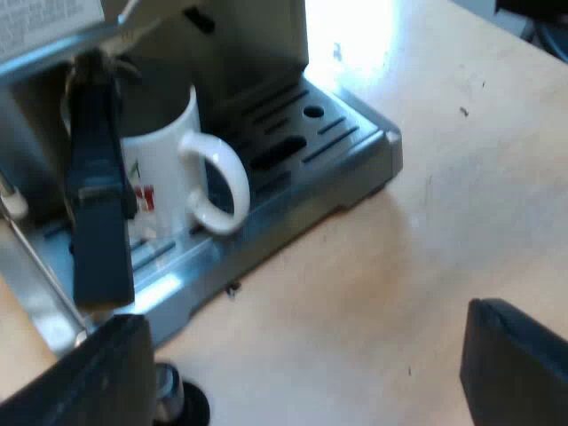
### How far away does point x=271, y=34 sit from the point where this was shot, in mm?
around 460 millimeters

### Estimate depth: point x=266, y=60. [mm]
around 476 millimeters

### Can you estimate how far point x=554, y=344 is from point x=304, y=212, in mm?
around 338 millimeters

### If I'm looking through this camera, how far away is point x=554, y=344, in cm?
around 9.3 centimeters

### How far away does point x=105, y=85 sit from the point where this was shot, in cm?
around 26.3 centimeters

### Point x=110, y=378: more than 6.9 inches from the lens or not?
no

